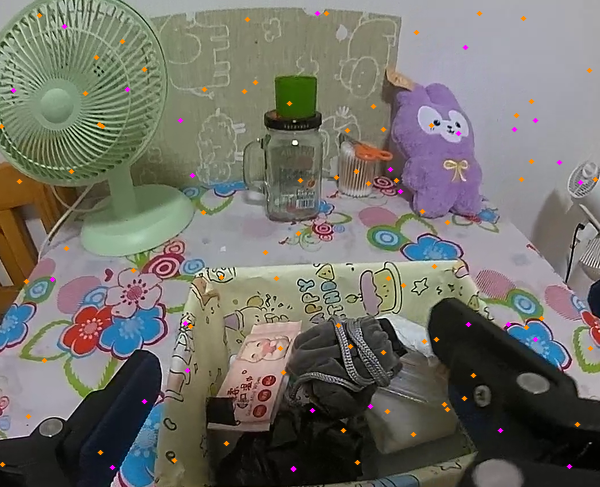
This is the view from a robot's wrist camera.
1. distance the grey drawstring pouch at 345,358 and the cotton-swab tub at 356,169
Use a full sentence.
A straight line from the grey drawstring pouch at 345,358 to the cotton-swab tub at 356,169 would be 38.3 cm long.
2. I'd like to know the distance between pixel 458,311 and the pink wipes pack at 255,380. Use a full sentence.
As the crow flies, pixel 458,311 to the pink wipes pack at 255,380 is 14.3 cm.
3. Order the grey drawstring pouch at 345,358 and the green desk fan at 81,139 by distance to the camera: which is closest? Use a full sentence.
Of the grey drawstring pouch at 345,358 and the green desk fan at 81,139, the shallower in depth is the grey drawstring pouch.
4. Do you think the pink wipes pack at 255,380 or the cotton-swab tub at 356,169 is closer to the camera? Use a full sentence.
Between the pink wipes pack at 255,380 and the cotton-swab tub at 356,169, the one that comes first in depth is the pink wipes pack.
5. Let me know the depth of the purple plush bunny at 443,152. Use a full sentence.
The camera is separated from the purple plush bunny at 443,152 by 46.8 cm.
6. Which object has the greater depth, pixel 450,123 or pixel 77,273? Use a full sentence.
Of pixel 450,123 and pixel 77,273, the more distant from the viewpoint is pixel 450,123.
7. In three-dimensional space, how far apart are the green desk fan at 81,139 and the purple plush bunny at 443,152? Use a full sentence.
Between the green desk fan at 81,139 and the purple plush bunny at 443,152, the distance is 45.8 cm.
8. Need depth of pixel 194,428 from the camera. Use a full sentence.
The scene depth at pixel 194,428 is 16.2 cm.
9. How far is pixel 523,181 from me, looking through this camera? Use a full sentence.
The depth of pixel 523,181 is 66.6 cm.
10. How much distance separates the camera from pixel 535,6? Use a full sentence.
Looking through the camera, pixel 535,6 is about 44.0 cm away.
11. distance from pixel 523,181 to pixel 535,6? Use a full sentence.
A straight line from pixel 523,181 to pixel 535,6 would be 39.0 cm long.
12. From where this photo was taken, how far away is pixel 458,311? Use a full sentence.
Along the camera's viewing axis, pixel 458,311 is 8.8 cm out.
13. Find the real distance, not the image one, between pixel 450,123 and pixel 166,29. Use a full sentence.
Pixel 450,123 and pixel 166,29 are 44.6 cm apart.
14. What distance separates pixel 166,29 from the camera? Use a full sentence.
Seen from the camera, pixel 166,29 lies at a depth of 42.4 cm.
